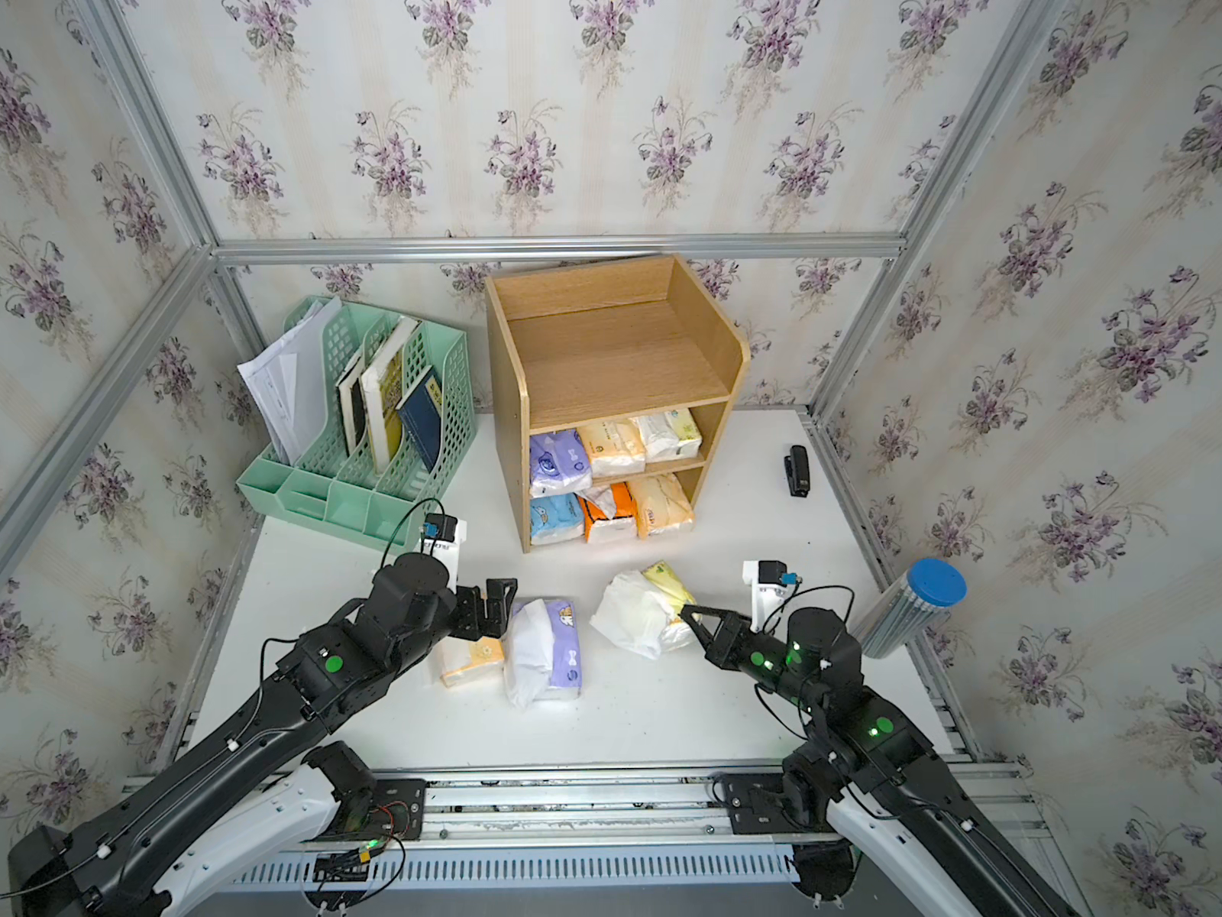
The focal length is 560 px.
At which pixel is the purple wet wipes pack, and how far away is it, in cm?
(559, 462), 85.3 cm
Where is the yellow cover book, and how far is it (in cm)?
(383, 380), 91.6 cm
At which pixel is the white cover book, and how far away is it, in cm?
(351, 387), 97.4 cm
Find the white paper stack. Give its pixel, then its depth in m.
(289, 381), 0.931 m
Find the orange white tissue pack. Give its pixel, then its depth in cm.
(609, 513), 92.5 cm
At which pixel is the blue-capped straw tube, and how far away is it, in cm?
(922, 599), 74.7 cm
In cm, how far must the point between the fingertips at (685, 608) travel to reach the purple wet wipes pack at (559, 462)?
27.7
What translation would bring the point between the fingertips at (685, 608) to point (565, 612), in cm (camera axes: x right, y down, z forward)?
-16.2, 3.1, 9.6
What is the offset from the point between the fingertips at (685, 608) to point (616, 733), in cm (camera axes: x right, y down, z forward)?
-8.9, 19.5, 4.5
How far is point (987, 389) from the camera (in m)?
0.838
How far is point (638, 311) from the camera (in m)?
0.933
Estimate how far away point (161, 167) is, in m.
0.834
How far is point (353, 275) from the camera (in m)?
1.029
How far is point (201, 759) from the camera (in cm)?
44.8
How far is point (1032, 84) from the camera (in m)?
0.751
